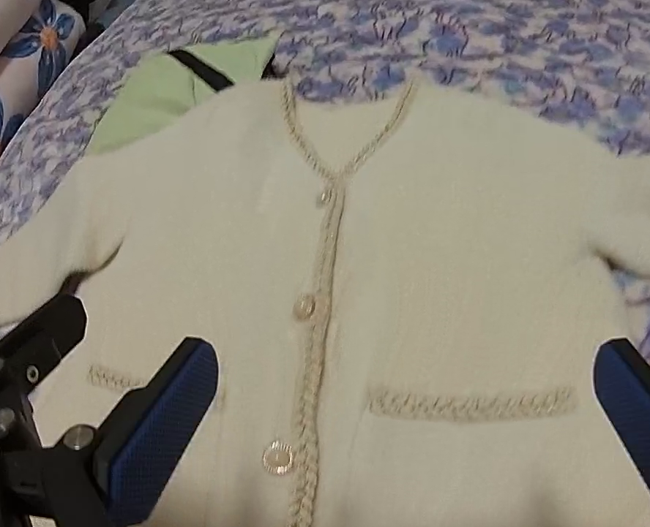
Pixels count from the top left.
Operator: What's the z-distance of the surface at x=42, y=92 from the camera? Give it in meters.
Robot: That's 0.866 meters.
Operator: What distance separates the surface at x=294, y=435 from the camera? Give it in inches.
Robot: Its depth is about 12.0 inches.
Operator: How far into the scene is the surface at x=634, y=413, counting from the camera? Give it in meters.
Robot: It's roughly 0.079 meters from the lens.
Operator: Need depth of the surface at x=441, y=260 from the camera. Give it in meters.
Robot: 0.384 meters or so.
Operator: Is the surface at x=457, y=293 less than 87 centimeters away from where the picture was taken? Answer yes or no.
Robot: yes
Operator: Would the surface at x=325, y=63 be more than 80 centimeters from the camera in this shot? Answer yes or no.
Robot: no
